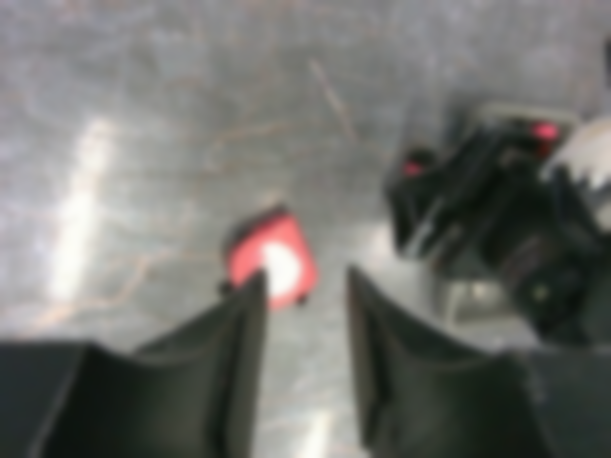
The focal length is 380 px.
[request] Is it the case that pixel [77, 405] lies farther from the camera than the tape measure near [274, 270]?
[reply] No.
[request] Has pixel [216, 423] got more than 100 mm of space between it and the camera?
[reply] No.
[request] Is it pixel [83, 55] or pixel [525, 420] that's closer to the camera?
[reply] pixel [525, 420]
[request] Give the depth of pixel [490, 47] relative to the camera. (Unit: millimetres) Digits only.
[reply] 308
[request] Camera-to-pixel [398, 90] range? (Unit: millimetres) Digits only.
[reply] 287
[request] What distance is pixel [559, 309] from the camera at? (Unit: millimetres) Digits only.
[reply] 170
